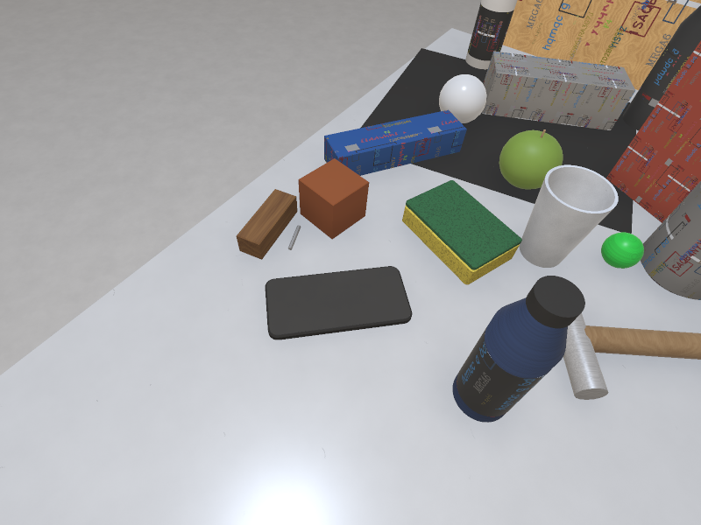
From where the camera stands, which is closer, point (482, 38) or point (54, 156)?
point (482, 38)

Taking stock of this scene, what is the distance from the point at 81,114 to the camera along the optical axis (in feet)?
5.44

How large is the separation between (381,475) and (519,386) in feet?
0.42

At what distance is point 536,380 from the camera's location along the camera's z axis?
11.55 inches

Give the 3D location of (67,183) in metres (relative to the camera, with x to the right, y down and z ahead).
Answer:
(-0.950, -0.266, 1.420)

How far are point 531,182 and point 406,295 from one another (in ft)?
0.74

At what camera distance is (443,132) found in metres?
0.55

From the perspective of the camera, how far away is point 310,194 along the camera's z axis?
1.503 feet

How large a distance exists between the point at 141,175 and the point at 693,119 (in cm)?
149.2

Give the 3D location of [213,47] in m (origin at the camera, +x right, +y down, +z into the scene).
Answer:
(-0.660, -1.035, 2.039)

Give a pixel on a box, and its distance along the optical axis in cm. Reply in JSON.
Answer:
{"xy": [555, 90], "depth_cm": 60.8}

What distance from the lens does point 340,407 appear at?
36.4 centimetres

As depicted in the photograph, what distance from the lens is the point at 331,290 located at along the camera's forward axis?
428 millimetres

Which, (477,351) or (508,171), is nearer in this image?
(477,351)

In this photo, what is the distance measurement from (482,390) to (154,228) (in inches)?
48.75

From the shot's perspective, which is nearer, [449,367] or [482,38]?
[449,367]

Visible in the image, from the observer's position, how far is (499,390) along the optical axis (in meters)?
0.31

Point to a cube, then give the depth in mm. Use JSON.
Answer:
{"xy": [333, 198], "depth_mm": 443}

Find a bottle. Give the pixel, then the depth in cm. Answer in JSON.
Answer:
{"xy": [517, 349], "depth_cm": 27.4}

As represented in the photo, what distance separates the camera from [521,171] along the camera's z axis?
1.673 feet
